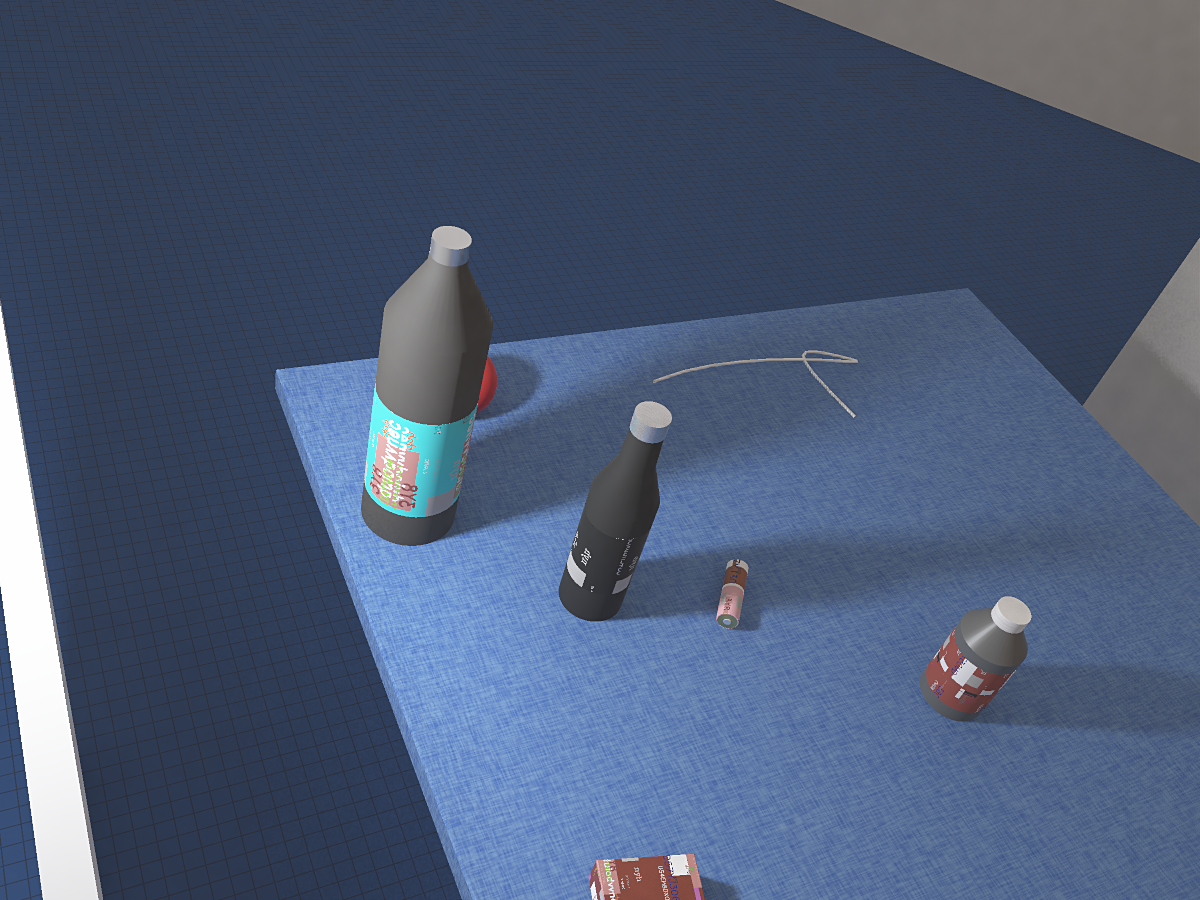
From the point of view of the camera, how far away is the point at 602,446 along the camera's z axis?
3.942 feet

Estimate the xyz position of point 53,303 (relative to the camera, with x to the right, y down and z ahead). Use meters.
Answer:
(-0.998, -0.268, 2.095)

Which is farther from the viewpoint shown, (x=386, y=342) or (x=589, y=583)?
(x=589, y=583)

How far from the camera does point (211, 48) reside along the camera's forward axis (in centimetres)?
285.9

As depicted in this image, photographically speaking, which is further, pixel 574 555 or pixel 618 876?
pixel 574 555

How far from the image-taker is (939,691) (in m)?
1.039

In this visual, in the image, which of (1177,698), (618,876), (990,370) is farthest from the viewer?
(990,370)

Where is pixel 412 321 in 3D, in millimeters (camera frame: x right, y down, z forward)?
(-145, -99, 887)

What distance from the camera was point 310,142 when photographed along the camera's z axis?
265.9 cm

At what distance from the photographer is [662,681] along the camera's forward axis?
100.6 centimetres

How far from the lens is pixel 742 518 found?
117.2 cm

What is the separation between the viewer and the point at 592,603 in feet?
3.338

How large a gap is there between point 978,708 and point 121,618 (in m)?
1.214

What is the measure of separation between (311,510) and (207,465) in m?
0.193

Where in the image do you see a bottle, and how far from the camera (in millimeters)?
(426, 395), 922 millimeters

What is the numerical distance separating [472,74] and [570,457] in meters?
2.162

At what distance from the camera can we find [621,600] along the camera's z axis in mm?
1035

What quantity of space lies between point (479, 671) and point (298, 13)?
2.618 meters
